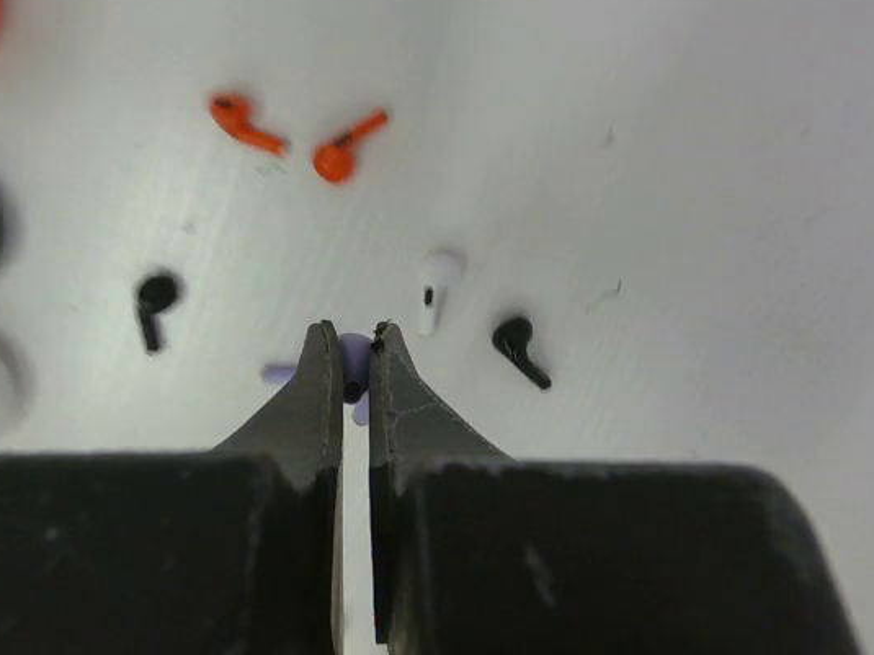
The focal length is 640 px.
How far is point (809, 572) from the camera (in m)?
0.031
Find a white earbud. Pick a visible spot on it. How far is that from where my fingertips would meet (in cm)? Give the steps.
Where the fingertips would meet: pixel (361, 337), depth ≈ 14.9 cm
White earbud: pixel (443, 267), depth ≈ 24.2 cm
Ahead = object depth - fingertip depth = 24.2 - 14.9 = 9.3 cm
Right of the fingertips ≈ 3.0 cm
Down from the fingertips ≈ -1.6 cm
Total distance = √(ahead² + right² + down²) = √(9.3² + 3.0² + (-1.6)²) = 9.9 cm
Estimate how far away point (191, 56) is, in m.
0.234
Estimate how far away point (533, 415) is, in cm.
25.2
